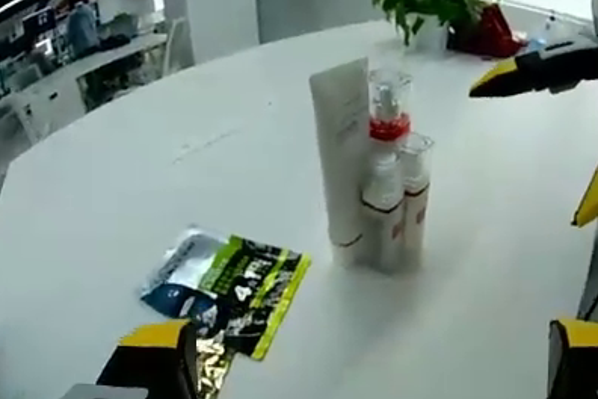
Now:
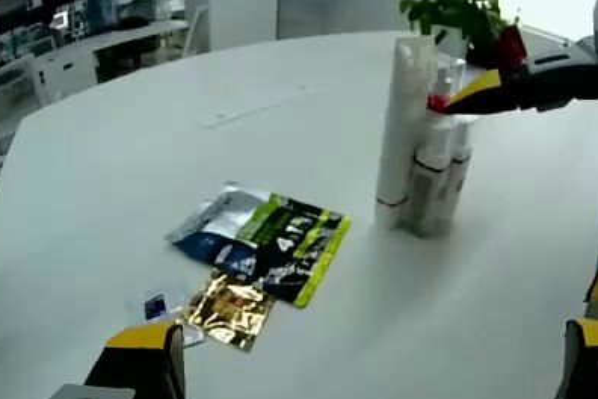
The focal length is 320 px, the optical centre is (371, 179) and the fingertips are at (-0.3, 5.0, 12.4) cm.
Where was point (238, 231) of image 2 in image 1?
[200, 280]
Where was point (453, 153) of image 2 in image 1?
[406, 187]
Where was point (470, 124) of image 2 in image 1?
[423, 151]
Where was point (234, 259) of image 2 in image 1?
[197, 311]
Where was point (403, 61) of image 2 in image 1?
[332, 94]
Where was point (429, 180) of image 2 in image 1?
[380, 221]
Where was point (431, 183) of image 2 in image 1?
[382, 224]
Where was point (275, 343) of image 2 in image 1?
[236, 397]
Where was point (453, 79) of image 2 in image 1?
[400, 100]
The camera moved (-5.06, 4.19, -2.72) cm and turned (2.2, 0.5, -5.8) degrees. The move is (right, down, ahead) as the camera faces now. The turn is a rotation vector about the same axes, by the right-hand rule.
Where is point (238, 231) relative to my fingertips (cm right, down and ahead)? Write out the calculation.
In image 1: (200, 280)
Lens distortion: too large to triangulate
Estimated depth ≈ 29.7 cm
Right of the camera ≈ -13.3 cm
Down from the camera ≈ 5.1 cm
From the fingertips = (right, down, depth) − fingertips = (-13.3, 5.1, 29.7) − (-0.3, 5.0, 12.4) = (-13.0, 0.1, 17.3) cm
Between the fingers? no
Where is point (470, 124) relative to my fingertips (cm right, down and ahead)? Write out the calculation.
In image 1: (423, 151)
Lens distortion: too large to triangulate
Estimated depth ≈ 27.9 cm
Right of the camera ≈ 9.0 cm
Down from the camera ≈ -5.0 cm
From the fingertips = (right, down, depth) − fingertips = (9.0, -5.0, 27.9) − (-0.3, 5.0, 12.4) = (9.3, -10.0, 15.5) cm
Between the fingers? no
